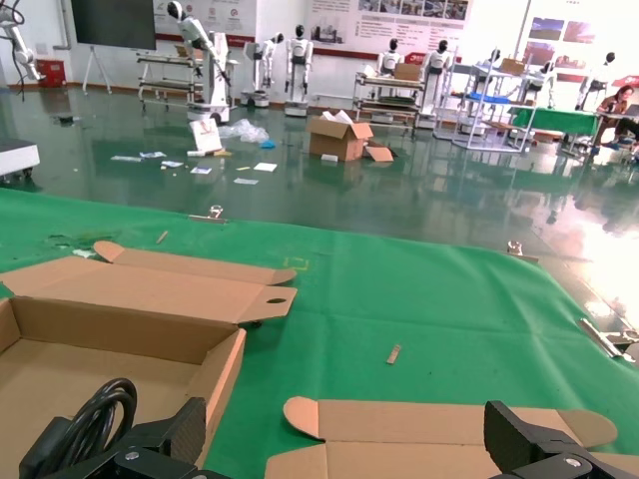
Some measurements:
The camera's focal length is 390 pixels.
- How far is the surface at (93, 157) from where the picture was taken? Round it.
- 347 cm.
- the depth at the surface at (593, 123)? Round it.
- 448 cm.
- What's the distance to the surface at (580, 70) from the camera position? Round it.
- 503 cm.
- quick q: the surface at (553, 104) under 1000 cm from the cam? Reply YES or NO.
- YES.
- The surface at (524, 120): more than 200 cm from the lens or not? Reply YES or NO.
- YES.
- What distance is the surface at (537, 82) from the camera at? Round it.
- 488 cm.
